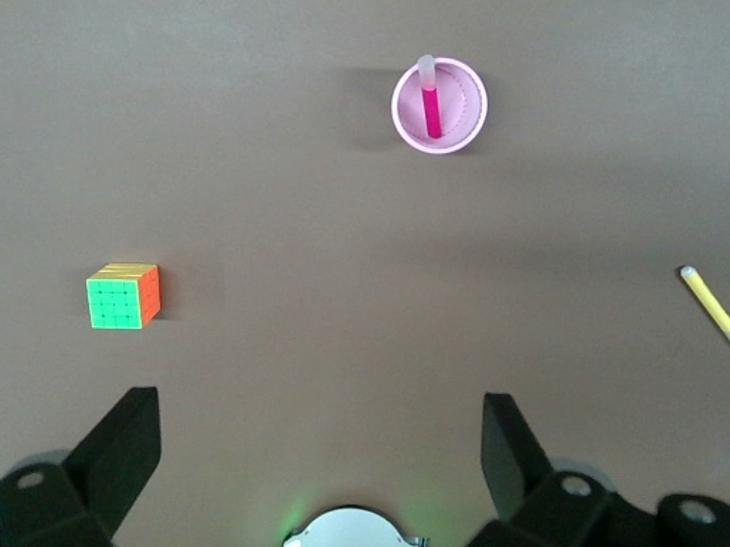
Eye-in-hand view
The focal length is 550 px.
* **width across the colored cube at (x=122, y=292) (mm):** 77
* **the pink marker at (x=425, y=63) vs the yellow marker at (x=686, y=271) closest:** pink marker
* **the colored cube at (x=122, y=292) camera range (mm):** 614
